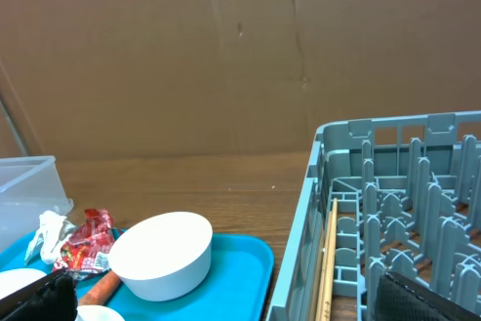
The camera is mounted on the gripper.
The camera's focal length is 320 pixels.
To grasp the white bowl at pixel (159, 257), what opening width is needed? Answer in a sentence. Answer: I'd put it at 11 centimeters.
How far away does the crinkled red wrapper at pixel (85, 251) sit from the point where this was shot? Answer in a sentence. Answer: I'd say 42 centimeters.
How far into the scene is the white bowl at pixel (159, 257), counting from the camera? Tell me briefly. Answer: About 39 centimeters.
